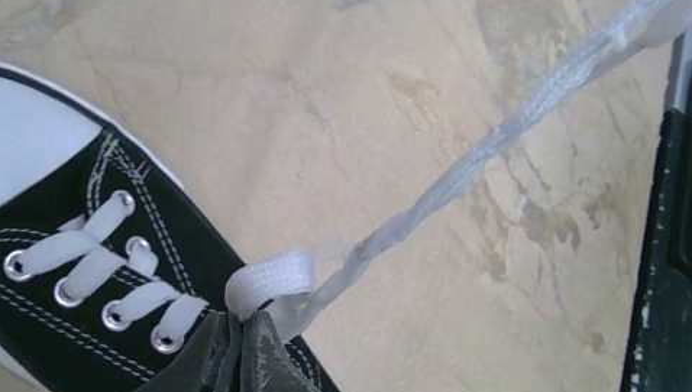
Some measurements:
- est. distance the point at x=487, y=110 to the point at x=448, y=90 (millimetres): 29
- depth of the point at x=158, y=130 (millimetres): 259
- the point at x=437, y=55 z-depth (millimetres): 371
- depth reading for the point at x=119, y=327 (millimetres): 182
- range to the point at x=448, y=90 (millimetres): 367
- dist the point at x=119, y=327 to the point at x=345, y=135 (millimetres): 165
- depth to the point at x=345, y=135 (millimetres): 315
